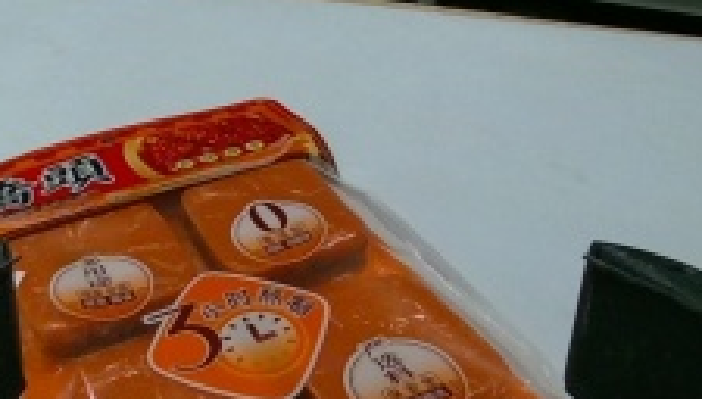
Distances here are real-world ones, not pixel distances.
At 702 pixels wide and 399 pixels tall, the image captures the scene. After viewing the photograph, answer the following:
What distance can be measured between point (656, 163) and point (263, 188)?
18.9 centimetres

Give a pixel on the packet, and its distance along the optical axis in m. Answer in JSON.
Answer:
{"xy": [229, 344], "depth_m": 0.202}

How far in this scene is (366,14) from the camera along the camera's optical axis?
18.25 inches

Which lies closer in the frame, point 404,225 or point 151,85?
point 404,225

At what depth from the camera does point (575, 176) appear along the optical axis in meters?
0.330

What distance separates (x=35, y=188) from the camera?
10.86 inches

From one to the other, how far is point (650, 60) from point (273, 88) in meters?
0.217

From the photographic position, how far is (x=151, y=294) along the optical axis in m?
0.217

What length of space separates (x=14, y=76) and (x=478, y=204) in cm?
26.8

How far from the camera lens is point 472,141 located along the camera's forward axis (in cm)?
34.8

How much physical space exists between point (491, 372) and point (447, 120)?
0.182m

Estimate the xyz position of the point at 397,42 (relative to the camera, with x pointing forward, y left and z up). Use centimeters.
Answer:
(43.2, -2.6, 9.5)

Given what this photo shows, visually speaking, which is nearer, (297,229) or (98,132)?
(297,229)

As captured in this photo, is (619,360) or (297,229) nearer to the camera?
(619,360)

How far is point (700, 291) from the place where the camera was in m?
0.086

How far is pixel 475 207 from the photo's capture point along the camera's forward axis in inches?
12.04

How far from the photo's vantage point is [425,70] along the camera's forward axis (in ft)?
1.327

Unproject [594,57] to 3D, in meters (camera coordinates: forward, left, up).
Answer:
(0.428, -0.137, 0.081)
